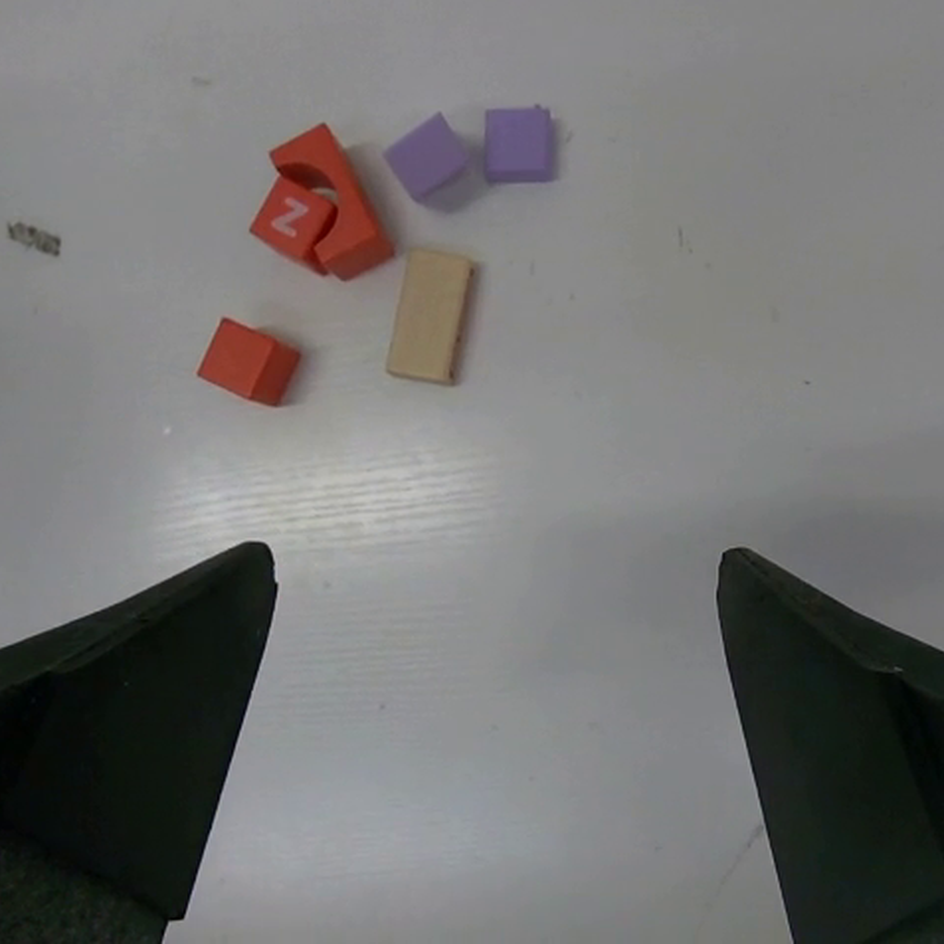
[request] If the red-orange cube at 248,361 is towed to the left on screen, is it being pulled toward the small lilac block at 432,153?
[reply] no
[request] If the small lilac block at 432,153 is nudged a bit to the left in the camera view, does the horizontal gap between it and the red-orange cube at 248,361 shrink?
[reply] yes
